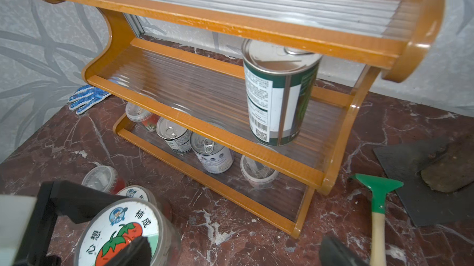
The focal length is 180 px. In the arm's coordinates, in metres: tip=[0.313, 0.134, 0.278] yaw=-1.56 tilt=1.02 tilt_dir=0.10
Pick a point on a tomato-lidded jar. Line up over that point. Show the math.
Tomato-lidded jar: at (116, 237)
Going straight down, the gripper lands at: (255, 255)
Error right in the image ≈ -0.131 m
Error up in the image ≈ 0.009 m
Image right, in the arm's axes = (cos(yaw), sin(yaw)) = (cos(-1.56), sin(-1.56)) = (0.011, -1.000)
Image up, in the arm's axes = (-sin(yaw), cos(yaw)) = (1.000, 0.011)
Move = error right × image right + error up × image up = -0.131 × (0.011, -1.000) + 0.009 × (1.000, 0.011) = (0.008, 0.131) m
Goal = tip + move = (0.313, 0.134) + (0.008, 0.131) = (0.321, 0.265) m
Length of the move = √(0.008² + 0.131²) = 0.131 m
Lined up already (within 0.02 m)? 0.131 ≥ 0.02, so no
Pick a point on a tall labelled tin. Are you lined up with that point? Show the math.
Tall labelled tin: at (277, 97)
Going straight down, the gripper lands at: (255, 255)
Error right in the image ≈ 0.036 m
Error up in the image ≈ 0.117 m
Image right, in the arm's axes = (cos(yaw), sin(yaw)) = (cos(-1.56), sin(-1.56)) = (0.011, -1.000)
Image up, in the arm's axes = (-sin(yaw), cos(yaw)) = (1.000, 0.011)
Move = error right × image right + error up × image up = 0.036 × (0.011, -1.000) + 0.117 × (1.000, 0.011) = (0.117, -0.035) m
Goal = tip + move = (0.313, 0.134) + (0.117, -0.035) = (0.430, 0.099) m
Length of the move = √(0.117² + (-0.035)²) = 0.122 m
Lined up (within 0.02 m)? 0.122 ≥ 0.02, so no
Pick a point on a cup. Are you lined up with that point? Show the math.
Cup: at (102, 177)
Going straight down, the gripper lands at: (255, 255)
Error right in the image ≈ -0.310 m
Error up in the image ≈ 0.125 m
Image right, in the arm's axes = (cos(yaw), sin(yaw)) = (cos(-1.56), sin(-1.56)) = (0.011, -1.000)
Image up, in the arm's axes = (-sin(yaw), cos(yaw)) = (1.000, 0.011)
Move = error right × image right + error up × image up = -0.310 × (0.011, -1.000) + 0.125 × (1.000, 0.011) = (0.122, 0.311) m
Goal = tip + move = (0.313, 0.134) + (0.122, 0.311) = (0.435, 0.445) m
Length of the move = √(0.122² + 0.311²) = 0.334 m
Lined up (within 0.02 m)? 0.334 ≥ 0.02, so no
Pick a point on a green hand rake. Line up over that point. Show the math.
Green hand rake: at (377, 201)
Going straight down, the gripper lands at: (255, 255)
Error right in the image ≈ 0.214 m
Error up in the image ≈ 0.076 m
Image right, in the arm's axes = (cos(yaw), sin(yaw)) = (cos(-1.56), sin(-1.56)) = (0.011, -1.000)
Image up, in the arm's axes = (-sin(yaw), cos(yaw)) = (1.000, 0.011)
Move = error right × image right + error up × image up = 0.214 × (0.011, -1.000) + 0.076 × (1.000, 0.011) = (0.078, -0.213) m
Goal = tip + move = (0.313, 0.134) + (0.078, -0.213) = (0.391, -0.079) m
Length of the move = √(0.078² + (-0.213)²) = 0.227 m
Lined up already (within 0.02 m)? 0.227 ≥ 0.02, so no
